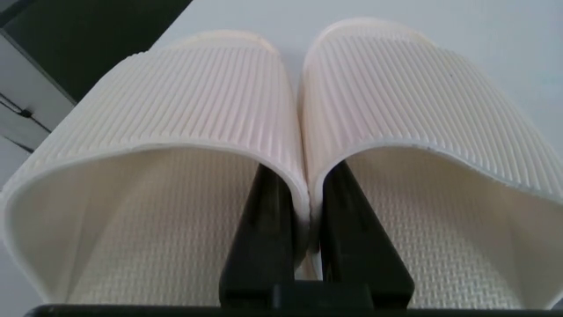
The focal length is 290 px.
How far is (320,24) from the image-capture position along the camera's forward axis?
25.9 cm

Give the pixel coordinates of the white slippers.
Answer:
(202, 114)
